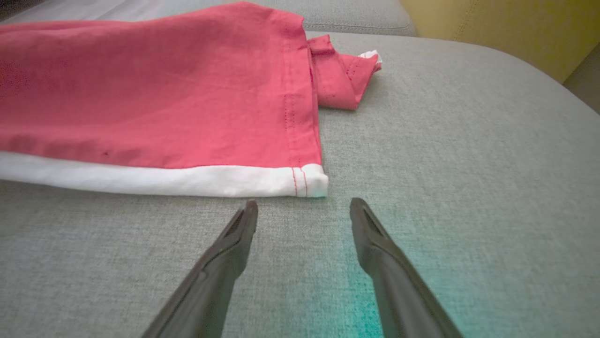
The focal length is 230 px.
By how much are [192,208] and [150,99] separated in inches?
3.36

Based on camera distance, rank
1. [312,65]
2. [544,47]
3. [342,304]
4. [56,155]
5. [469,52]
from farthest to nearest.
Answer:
[544,47] > [469,52] > [312,65] > [56,155] > [342,304]

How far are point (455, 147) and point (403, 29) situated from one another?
0.421m

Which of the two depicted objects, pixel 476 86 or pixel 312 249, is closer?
pixel 312 249

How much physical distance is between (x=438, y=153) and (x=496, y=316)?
0.322ft

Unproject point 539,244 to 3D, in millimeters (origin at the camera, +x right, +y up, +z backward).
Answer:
(130, -31, -121)

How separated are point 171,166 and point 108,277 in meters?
0.061

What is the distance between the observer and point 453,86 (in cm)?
21.0

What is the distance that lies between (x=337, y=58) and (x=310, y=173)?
0.103m

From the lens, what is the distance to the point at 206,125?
0.477 feet

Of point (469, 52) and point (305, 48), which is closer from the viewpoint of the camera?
point (305, 48)

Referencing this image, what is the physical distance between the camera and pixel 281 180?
122mm

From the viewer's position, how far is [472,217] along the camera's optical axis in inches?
5.04

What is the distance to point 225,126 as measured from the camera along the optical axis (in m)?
0.146

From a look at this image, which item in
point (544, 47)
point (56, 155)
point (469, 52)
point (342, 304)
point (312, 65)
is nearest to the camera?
point (342, 304)

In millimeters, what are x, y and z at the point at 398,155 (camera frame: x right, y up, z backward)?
(64, 21, -151)

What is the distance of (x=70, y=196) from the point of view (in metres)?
0.121

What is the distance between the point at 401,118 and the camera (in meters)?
0.175

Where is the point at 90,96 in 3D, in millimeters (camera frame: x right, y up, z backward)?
(-132, 57, -141)

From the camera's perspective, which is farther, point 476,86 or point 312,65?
point 476,86

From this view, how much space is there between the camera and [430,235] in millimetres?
121

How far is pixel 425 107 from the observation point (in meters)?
0.185

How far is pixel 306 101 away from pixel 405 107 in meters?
0.085
